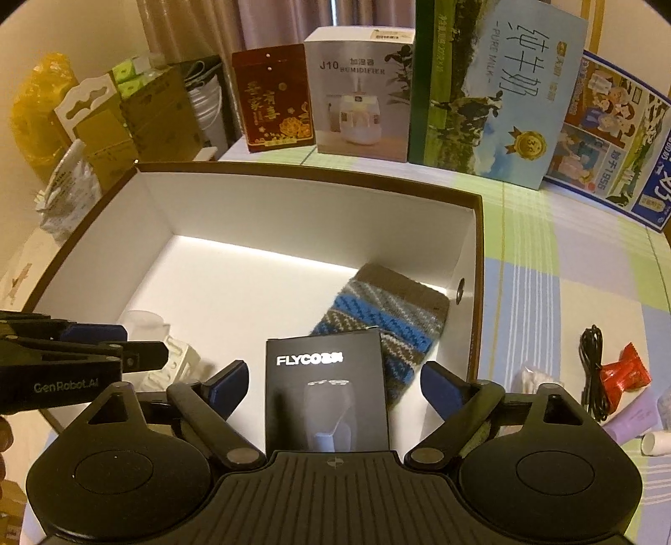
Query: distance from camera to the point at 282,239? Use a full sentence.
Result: From the viewpoint of this photo, the point at 282,239 is 0.306 meters away.
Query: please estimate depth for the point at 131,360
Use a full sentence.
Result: In this image, the depth of the point at 131,360 is roughly 0.145 meters.
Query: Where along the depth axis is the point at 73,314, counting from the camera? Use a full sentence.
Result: The image puts the point at 73,314 at a depth of 0.230 meters.
